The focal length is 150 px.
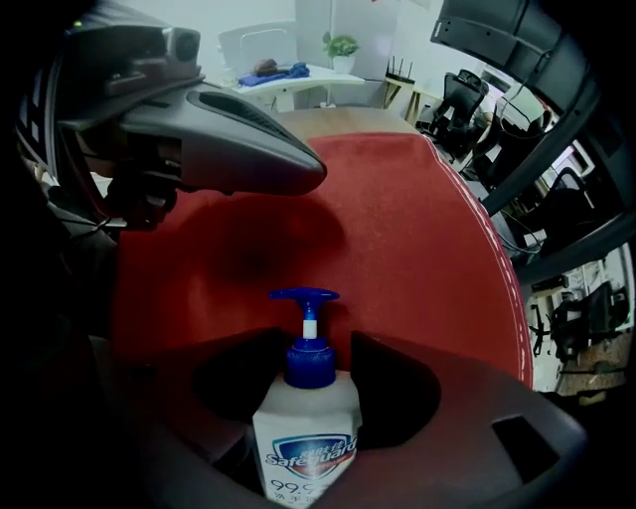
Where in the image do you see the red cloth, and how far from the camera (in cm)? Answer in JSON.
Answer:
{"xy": [397, 230], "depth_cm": 15.1}

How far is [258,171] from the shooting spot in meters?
0.068

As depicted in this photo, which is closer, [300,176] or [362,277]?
[300,176]

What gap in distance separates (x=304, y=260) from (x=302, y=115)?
1.107ft

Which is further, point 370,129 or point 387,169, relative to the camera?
point 370,129

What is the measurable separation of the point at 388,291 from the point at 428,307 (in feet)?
0.154

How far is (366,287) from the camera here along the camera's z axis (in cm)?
13.5

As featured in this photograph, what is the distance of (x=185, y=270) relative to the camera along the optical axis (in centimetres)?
14.8

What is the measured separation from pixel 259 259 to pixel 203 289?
74mm

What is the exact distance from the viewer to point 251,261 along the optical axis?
0.487ft

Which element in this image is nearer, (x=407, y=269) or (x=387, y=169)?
(x=407, y=269)

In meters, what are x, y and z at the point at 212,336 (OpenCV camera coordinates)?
(-0.106, 0.084, 0.125)

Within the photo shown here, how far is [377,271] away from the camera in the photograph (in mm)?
139

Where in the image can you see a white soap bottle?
(306, 441)

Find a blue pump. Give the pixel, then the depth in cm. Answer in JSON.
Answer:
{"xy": [306, 295], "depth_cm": 9.2}

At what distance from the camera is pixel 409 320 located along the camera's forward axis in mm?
122

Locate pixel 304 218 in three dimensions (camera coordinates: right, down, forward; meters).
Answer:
(-0.013, -0.039, 0.161)

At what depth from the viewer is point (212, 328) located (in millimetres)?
127

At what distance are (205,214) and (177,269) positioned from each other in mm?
80

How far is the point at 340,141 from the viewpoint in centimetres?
19.3
